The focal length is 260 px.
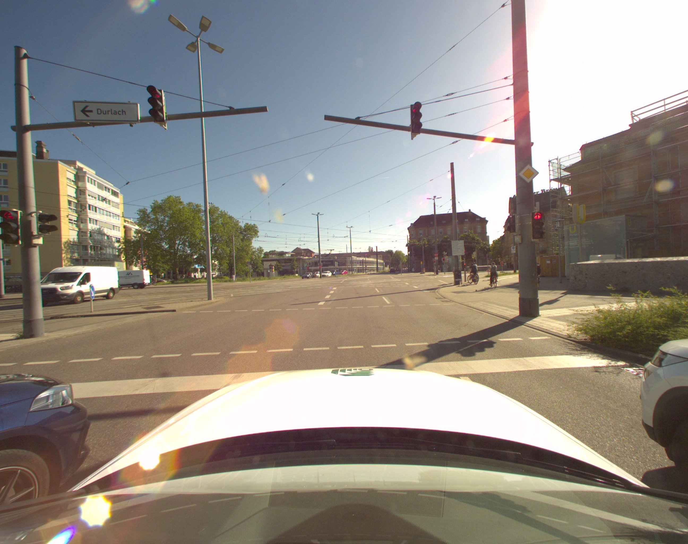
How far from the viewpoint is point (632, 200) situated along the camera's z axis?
74.4ft

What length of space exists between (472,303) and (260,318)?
8.68 metres

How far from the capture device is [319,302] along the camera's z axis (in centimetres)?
1312

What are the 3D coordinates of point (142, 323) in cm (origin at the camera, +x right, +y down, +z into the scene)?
(-664, 168, 828)

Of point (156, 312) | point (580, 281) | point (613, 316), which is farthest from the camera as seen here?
point (580, 281)

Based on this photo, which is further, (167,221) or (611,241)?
(167,221)

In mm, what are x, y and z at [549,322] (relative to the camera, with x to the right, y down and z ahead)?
(5417, 1377, 6951)

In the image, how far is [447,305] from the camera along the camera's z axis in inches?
440

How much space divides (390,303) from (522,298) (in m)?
5.44

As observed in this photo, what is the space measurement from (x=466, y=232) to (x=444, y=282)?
2333 inches

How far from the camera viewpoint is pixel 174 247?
182ft

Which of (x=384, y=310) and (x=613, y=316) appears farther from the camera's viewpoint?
(x=384, y=310)

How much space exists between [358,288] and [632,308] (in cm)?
1681

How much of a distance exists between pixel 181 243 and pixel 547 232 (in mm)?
70887

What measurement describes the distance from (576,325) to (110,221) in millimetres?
79760

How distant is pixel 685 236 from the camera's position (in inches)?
778

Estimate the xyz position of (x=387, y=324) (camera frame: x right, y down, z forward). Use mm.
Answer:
(1094, 1512, 7279)

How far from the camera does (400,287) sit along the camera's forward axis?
68.5 feet

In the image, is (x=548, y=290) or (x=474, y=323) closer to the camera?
(x=474, y=323)

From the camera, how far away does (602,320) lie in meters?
4.98

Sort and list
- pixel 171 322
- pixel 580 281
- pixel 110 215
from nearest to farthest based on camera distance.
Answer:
pixel 171 322
pixel 580 281
pixel 110 215

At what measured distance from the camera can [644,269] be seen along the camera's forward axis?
10.7 metres

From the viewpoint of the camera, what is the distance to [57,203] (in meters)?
45.9
